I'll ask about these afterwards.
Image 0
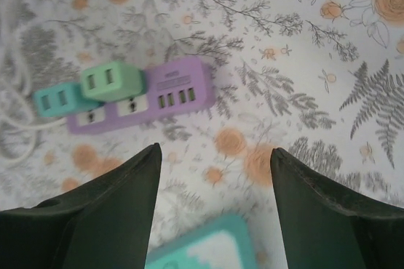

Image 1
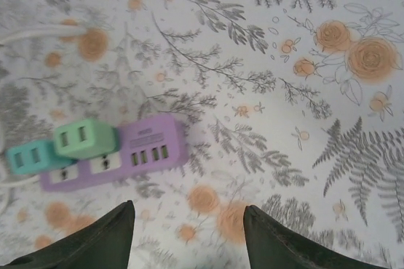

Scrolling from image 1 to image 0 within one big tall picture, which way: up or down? down
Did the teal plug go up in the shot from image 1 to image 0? yes
